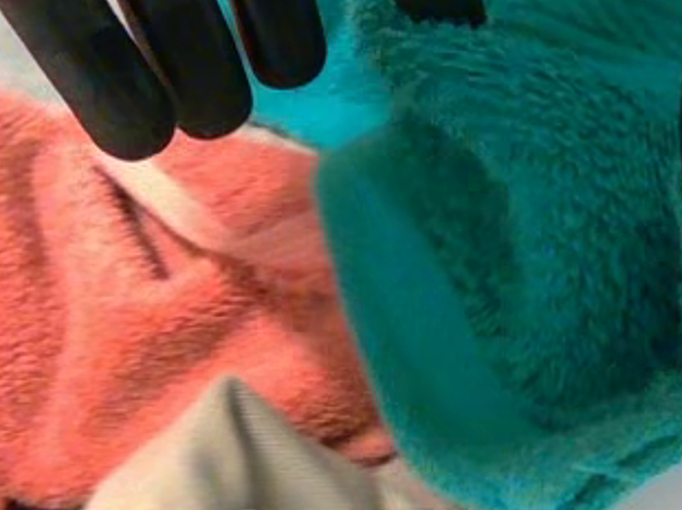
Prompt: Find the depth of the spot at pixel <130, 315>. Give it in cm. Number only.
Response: 18.2

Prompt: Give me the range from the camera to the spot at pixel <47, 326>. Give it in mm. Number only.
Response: 201

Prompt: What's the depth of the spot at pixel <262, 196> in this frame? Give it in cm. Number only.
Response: 17.4

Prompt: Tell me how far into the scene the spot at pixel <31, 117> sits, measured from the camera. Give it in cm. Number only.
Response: 22.1

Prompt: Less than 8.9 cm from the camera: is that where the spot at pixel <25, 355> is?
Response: No

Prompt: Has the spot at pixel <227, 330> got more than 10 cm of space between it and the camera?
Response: Yes

